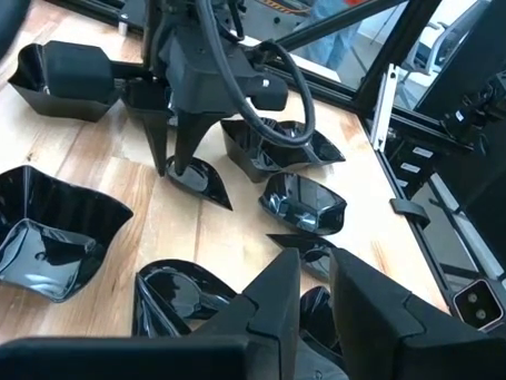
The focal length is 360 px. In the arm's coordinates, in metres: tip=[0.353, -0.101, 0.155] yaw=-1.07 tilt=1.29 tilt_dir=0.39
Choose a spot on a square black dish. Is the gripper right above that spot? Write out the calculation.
Square black dish: pixel (28, 235)
Spot straight below the gripper: below the image
Offset right in the image ≈ -0.148 m
Offset up in the image ≈ 0.112 m
Image right, in the arm's axes = (cos(yaw), sin(yaw)) = (cos(-1.07), sin(-1.07)) = (0.480, -0.877)
Image up, in the arm's axes = (-sin(yaw), cos(yaw)) = (0.877, 0.480)
Move = offset right * image right + offset up * image up = -0.148 * (0.480, -0.877) + 0.112 * (0.877, 0.480) = (0.027, 0.184) m
Target = tip + move = (0.353, -0.101) + (0.027, 0.184) = (0.380, 0.083) m
Length of the move = sqrt(0.027^2 + 0.184^2) = 0.186 m
Lined up (within 0.02 m)? 0.186 >= 0.02, so no
